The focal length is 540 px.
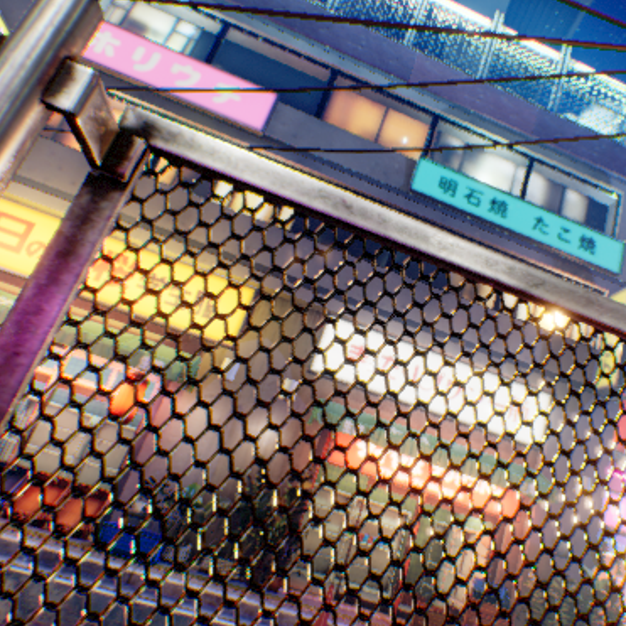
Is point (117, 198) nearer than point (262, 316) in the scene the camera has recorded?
Yes

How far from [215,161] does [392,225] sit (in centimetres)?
38

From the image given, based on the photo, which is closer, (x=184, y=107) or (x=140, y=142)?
(x=140, y=142)

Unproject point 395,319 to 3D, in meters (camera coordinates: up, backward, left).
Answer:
(-0.16, -11.76, -1.88)

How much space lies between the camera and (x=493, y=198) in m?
12.9

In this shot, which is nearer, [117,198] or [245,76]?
[117,198]

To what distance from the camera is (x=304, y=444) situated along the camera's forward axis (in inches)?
437

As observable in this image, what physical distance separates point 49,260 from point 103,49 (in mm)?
13458

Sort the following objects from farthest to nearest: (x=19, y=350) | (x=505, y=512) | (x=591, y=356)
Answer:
1. (x=505, y=512)
2. (x=591, y=356)
3. (x=19, y=350)

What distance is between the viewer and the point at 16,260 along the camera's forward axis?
37.5 ft

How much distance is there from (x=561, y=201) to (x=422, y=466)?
8.18 m

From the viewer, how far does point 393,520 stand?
13670 mm

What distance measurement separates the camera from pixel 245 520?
9.96 m

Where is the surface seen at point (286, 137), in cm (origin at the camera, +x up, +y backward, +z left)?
(402, -1274, 52)

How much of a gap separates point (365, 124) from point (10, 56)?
1379cm

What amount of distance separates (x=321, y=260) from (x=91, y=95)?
436 inches

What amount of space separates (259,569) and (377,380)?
4.22 metres

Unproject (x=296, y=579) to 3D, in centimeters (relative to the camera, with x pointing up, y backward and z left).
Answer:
(-563, -1149, 28)

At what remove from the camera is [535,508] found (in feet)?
35.7

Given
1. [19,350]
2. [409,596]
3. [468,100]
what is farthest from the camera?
[468,100]

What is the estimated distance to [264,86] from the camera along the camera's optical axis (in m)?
13.8

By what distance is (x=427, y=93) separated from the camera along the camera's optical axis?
13.6 metres

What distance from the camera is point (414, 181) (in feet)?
41.7
